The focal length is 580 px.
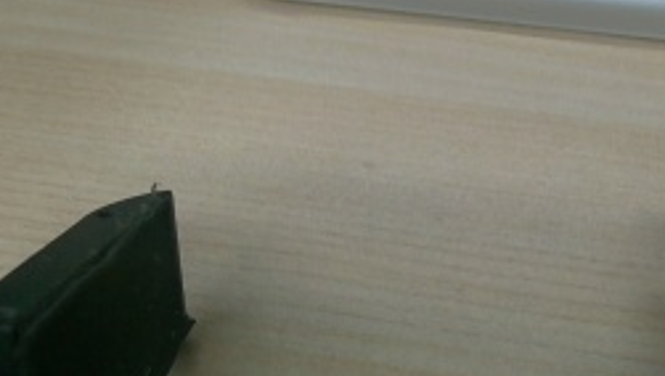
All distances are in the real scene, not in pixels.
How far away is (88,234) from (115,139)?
0.055 metres

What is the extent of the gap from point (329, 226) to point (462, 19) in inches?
2.32

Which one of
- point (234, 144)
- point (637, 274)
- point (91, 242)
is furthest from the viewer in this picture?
point (234, 144)

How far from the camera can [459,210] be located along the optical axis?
10.8cm

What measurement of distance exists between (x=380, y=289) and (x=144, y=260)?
43mm

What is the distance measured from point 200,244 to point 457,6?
2.96 inches

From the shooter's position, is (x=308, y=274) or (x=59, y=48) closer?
(x=308, y=274)

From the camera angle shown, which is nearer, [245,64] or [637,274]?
[637,274]

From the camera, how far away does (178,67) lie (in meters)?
0.130

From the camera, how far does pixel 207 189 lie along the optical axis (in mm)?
115

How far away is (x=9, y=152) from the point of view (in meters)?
0.123

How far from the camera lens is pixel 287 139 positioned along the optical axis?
0.390 ft

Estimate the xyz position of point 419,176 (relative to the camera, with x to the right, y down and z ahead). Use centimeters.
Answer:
(1.7, -0.2, 11.2)

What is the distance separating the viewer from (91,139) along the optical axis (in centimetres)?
12.3

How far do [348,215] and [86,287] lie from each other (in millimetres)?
55

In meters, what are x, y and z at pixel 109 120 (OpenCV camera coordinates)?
(-0.046, -0.014, 0.125)

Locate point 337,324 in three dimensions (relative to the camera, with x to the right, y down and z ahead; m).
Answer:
(0.001, 0.023, 0.100)

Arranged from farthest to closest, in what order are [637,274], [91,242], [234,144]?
1. [234,144]
2. [637,274]
3. [91,242]

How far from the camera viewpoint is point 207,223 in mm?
111

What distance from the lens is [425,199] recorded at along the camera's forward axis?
0.110 m

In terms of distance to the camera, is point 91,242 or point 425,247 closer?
point 91,242

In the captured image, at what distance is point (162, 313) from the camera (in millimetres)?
79

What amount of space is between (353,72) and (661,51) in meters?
0.069
